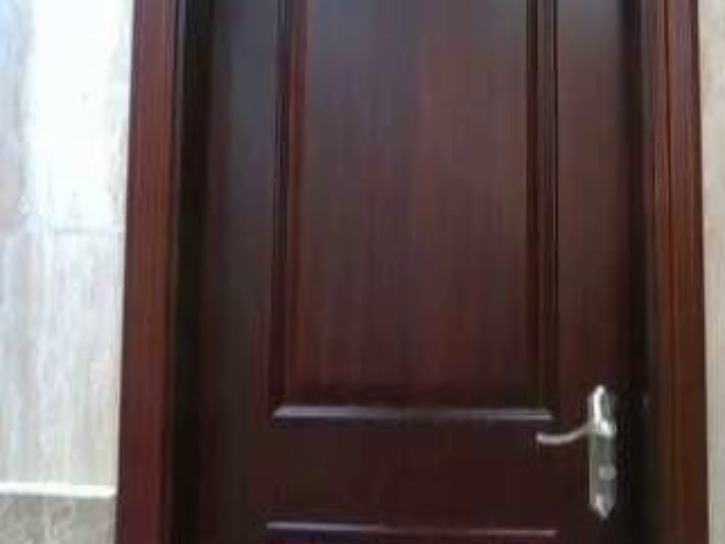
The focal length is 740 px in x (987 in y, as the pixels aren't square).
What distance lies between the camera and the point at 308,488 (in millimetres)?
1146

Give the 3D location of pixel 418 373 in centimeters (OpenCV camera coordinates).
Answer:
(9.1, 12.0, 114.8)

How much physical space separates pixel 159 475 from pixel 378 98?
1.829 ft

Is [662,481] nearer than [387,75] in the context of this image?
Yes

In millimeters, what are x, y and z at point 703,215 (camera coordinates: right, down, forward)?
(490, -61, 1027)

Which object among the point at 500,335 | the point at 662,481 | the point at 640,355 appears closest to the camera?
the point at 662,481

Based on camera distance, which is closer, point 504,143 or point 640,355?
point 640,355

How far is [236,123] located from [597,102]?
0.586 metres

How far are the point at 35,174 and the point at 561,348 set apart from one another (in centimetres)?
83.9

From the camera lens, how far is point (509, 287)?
1147 millimetres

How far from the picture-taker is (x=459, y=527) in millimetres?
1109

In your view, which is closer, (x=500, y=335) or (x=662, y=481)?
(x=662, y=481)

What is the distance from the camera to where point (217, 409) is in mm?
1176

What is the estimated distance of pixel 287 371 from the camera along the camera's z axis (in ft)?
3.850

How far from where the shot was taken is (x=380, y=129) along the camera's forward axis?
120.9cm

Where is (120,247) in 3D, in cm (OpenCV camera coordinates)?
(-36.3, -2.7, 114.1)

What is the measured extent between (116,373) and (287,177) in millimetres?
351

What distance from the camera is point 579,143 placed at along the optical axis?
1162 millimetres

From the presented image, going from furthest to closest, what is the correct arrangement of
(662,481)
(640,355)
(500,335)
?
(500,335), (640,355), (662,481)

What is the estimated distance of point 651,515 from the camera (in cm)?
100.2

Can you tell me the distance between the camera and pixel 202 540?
3.781 ft

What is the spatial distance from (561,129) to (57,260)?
0.796 meters

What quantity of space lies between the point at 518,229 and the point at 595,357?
193mm
